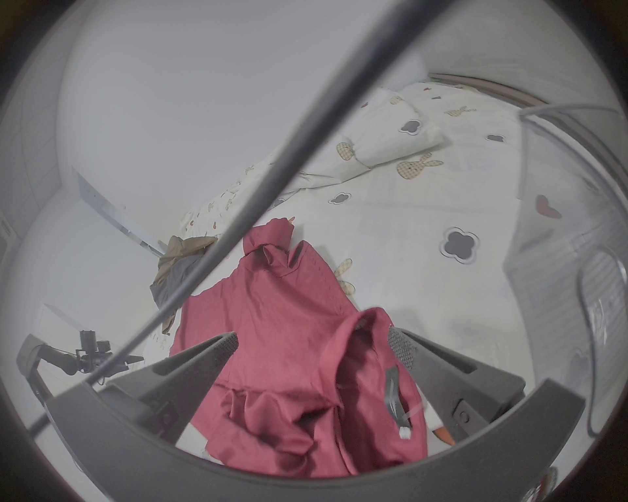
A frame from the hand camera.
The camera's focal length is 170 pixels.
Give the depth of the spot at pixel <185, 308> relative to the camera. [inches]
19.3 in
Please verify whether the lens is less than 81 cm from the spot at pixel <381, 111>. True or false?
true
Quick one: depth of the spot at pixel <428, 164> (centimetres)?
24.8 cm
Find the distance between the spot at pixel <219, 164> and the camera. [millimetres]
940 mm
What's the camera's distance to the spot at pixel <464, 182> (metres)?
0.188 m
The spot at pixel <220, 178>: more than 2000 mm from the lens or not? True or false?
false
